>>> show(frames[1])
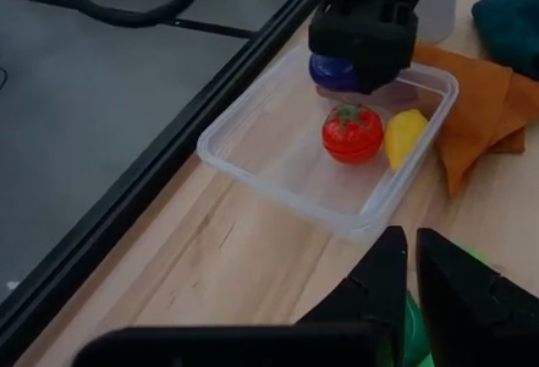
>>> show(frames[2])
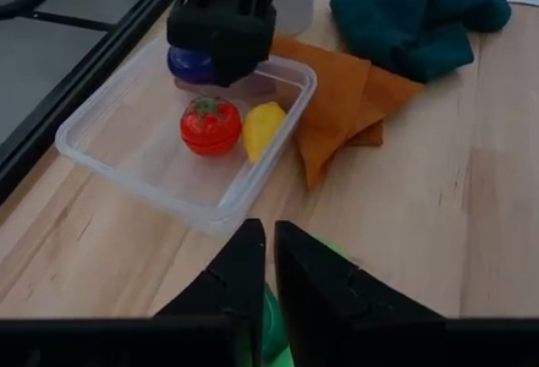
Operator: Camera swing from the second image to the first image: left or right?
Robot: left
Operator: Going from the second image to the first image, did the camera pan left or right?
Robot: left
